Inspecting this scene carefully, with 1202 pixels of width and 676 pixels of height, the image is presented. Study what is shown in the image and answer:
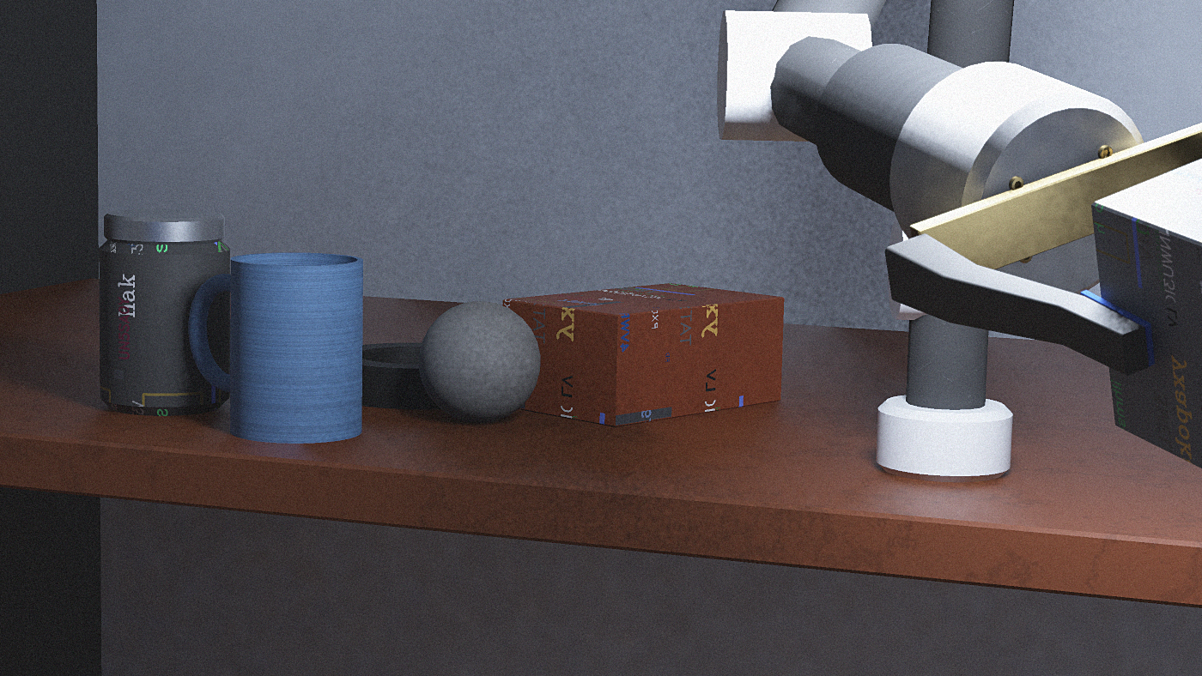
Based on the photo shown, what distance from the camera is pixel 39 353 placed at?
1.517 m

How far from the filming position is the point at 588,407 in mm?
1295

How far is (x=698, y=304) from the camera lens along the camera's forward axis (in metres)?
1.333

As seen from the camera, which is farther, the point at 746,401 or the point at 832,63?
the point at 746,401

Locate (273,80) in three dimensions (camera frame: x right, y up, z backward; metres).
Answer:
(-0.271, 0.214, -1.901)

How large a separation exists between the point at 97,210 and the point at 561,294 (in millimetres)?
725

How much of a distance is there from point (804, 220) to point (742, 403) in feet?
1.411

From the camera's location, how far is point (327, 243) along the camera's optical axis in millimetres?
1902

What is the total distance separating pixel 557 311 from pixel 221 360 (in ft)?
0.631

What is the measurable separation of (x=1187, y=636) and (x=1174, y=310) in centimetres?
112.9

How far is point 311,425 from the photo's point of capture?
1.213 m

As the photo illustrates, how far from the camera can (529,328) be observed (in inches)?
50.43

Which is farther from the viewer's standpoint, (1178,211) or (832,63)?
(832,63)

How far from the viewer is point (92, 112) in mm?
1942

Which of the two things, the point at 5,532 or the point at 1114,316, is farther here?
the point at 5,532

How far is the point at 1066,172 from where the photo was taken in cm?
74.3

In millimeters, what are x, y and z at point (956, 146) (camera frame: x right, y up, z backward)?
(115, 62, -746)
